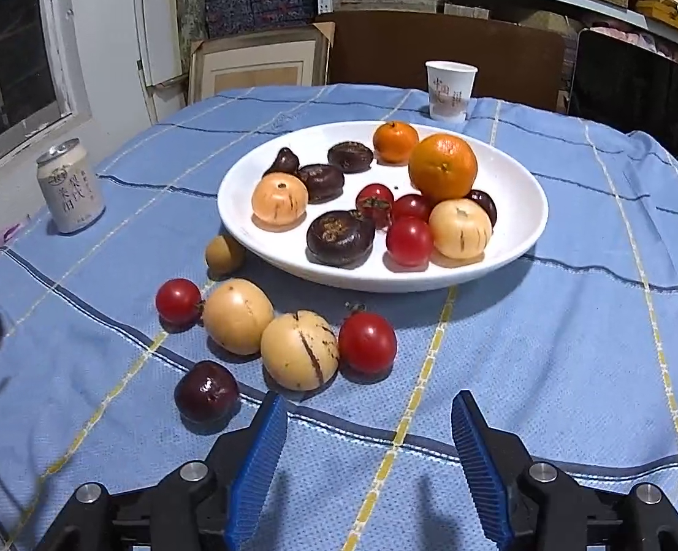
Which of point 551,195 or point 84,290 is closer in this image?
point 84,290

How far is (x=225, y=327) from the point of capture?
0.620ft

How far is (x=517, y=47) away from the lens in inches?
39.43

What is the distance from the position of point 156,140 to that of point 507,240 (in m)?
0.499

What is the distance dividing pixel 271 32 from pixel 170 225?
4.270 feet

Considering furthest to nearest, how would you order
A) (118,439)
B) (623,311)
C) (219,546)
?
(623,311), (118,439), (219,546)

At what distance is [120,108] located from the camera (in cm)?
121.8

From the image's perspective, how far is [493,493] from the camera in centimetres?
6.8

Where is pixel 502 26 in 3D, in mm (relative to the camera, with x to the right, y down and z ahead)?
(522, -858, 982)

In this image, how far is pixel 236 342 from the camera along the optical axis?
0.625ft

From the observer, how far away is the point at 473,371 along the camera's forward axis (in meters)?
0.187

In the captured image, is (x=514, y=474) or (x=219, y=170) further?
(x=219, y=170)

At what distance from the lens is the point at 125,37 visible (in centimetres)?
108.9

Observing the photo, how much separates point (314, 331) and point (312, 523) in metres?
0.088

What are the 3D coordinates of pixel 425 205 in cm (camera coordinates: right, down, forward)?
(5.8, -4.8, 25.0)

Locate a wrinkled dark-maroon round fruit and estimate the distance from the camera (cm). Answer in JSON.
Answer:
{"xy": [206, 392], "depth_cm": 16.2}

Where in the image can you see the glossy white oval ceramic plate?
(522, 230)

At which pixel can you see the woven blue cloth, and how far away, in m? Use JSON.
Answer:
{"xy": [583, 377], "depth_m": 0.174}

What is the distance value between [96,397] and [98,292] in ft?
0.340

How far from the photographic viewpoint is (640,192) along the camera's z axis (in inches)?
13.12
